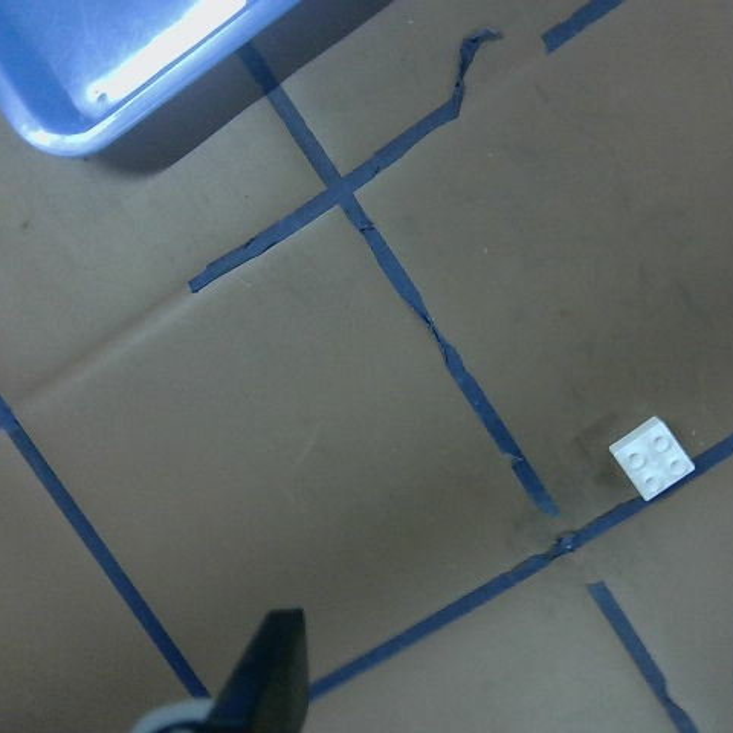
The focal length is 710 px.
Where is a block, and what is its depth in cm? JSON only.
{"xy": [654, 455], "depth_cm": 37.8}
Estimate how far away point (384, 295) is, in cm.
39.3
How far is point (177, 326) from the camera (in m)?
0.400
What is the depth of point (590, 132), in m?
0.379
